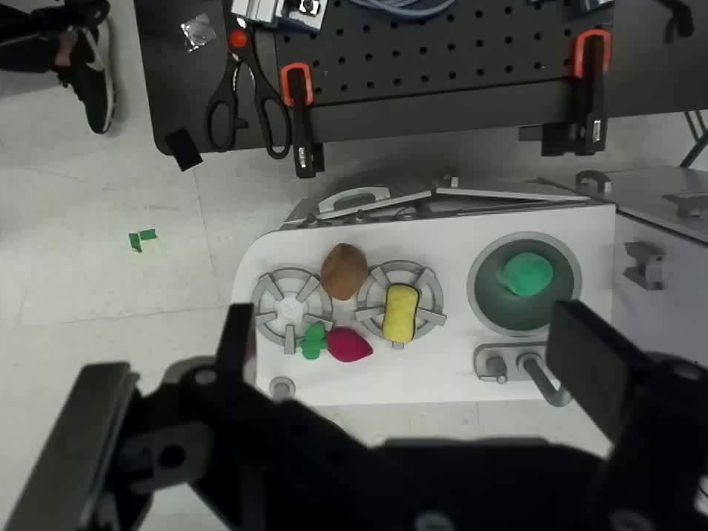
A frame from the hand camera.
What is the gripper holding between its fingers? Nothing
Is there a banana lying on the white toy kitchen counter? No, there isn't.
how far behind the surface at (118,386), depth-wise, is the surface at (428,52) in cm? 55.4 cm
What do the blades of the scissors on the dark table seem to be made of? They seem to be made of metal.
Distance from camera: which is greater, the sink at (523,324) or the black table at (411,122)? the sink
